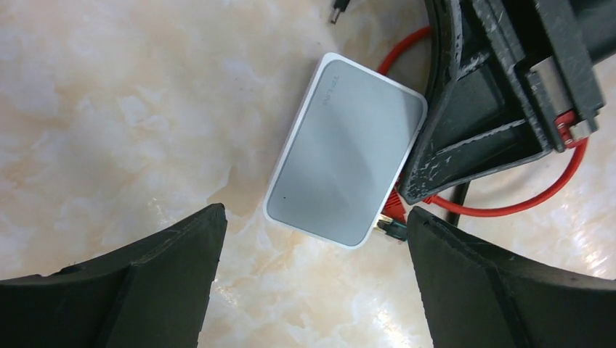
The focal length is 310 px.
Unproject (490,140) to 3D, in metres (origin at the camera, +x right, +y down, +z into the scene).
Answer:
(0.099, -0.019, 0.174)

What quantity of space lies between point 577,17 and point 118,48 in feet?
0.748

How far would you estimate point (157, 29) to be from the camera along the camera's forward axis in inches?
7.03

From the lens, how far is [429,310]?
120 millimetres

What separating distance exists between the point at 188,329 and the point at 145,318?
31 mm

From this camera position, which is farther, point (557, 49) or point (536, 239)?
point (536, 239)

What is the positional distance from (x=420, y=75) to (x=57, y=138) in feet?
0.745

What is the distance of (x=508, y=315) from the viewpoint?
71 mm

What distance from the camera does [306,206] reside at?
187 millimetres

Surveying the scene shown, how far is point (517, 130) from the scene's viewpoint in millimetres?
167

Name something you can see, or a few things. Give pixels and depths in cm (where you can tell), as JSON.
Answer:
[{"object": "dark plug", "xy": [391, 230], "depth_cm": 21.9}, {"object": "small white flat box", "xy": [346, 149], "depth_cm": 18.2}, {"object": "loose connector", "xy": [338, 11]}]

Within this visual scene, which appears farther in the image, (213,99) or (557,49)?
(213,99)

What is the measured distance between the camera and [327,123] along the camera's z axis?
17.8 centimetres

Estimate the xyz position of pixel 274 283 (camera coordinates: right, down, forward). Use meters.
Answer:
(-0.027, 0.076, 0.218)

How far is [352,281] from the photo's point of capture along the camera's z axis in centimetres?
22.9

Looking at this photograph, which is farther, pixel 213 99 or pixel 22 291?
pixel 213 99

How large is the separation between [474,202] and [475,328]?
172 mm

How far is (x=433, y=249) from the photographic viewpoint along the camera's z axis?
0.116 meters
